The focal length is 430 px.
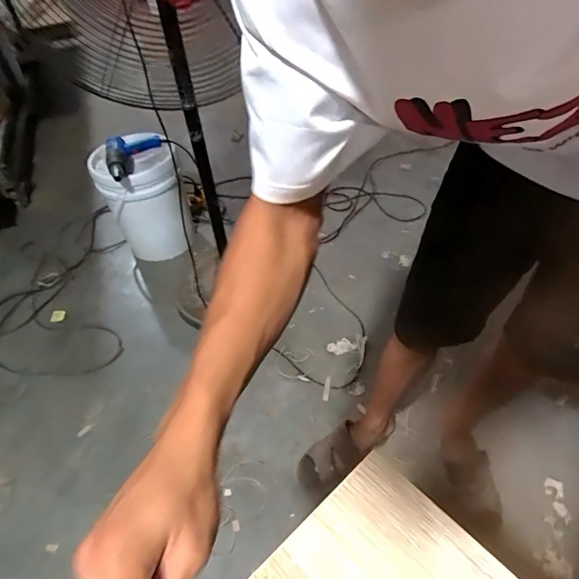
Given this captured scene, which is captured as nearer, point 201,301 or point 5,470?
point 5,470

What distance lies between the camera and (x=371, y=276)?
1695 mm

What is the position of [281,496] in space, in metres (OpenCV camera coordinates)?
(-0.021, 0.513, 1.063)

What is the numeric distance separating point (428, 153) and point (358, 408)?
1.104m

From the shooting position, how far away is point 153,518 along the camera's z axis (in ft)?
0.745

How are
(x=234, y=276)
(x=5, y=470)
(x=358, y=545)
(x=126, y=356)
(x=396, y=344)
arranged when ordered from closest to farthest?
(x=358, y=545) → (x=234, y=276) → (x=396, y=344) → (x=5, y=470) → (x=126, y=356)

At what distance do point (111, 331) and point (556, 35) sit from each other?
1.556 meters

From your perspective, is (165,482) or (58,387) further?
(58,387)

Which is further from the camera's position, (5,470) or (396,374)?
(5,470)

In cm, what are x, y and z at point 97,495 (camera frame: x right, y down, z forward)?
(-48.7, 52.4, 108.5)

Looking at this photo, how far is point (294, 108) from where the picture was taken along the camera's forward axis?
0.999 feet

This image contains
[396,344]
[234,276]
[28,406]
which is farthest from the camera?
[28,406]

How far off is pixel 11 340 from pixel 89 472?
0.643 m

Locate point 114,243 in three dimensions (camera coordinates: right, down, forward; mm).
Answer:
(-780, -207, 1916)

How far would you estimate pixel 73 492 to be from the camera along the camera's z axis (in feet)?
3.500

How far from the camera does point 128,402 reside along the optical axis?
1289 millimetres

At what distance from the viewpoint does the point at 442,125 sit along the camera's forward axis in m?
0.276

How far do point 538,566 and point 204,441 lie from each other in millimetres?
984

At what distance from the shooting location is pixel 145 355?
4.688 feet

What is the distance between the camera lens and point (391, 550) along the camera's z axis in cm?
24.3

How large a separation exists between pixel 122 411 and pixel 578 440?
1.229 m

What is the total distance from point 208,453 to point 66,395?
1222mm

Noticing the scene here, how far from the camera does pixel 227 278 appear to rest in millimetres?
364
